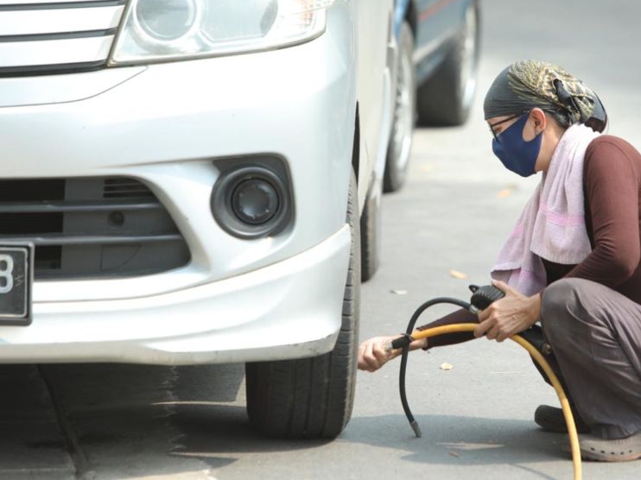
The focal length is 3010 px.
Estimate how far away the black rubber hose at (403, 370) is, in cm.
770.5
